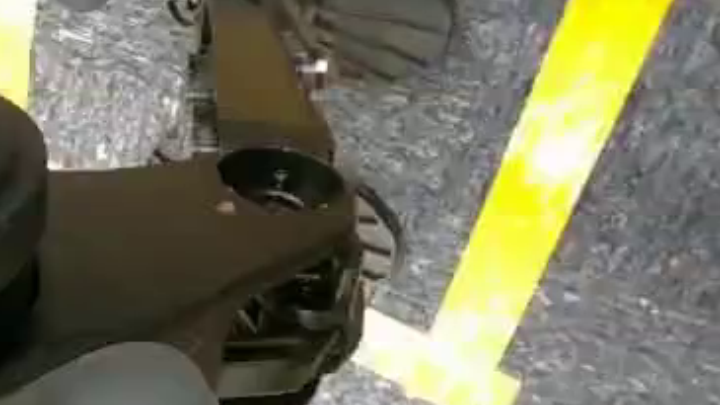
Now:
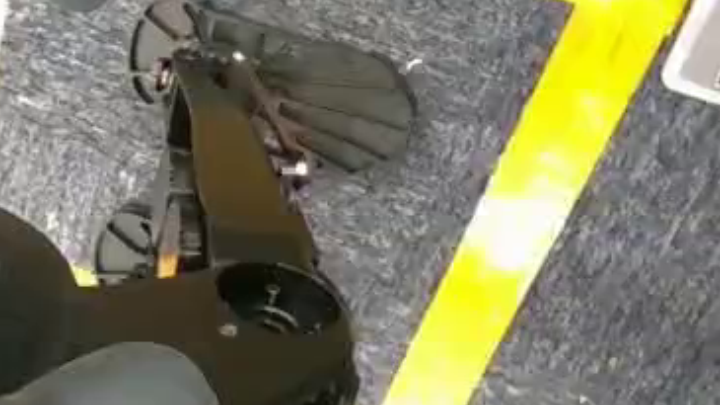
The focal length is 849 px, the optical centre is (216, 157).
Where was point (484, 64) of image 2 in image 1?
out of view
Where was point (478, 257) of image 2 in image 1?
[525, 161]
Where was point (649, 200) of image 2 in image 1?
[706, 89]
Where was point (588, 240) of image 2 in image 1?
[642, 136]
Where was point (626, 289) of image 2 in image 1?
[685, 185]
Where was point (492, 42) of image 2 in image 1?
out of view
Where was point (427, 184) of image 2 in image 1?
[470, 89]
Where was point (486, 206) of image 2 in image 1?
[532, 107]
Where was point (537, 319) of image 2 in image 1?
[592, 222]
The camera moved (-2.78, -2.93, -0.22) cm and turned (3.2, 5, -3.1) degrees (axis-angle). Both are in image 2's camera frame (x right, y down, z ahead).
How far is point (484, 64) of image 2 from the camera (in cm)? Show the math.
Same point in image 1: out of view, so can't triangulate
Estimated depth ≈ 64.2 cm
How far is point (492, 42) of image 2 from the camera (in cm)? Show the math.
Same point in image 1: out of view, so can't triangulate
Estimated depth ≈ 63.6 cm
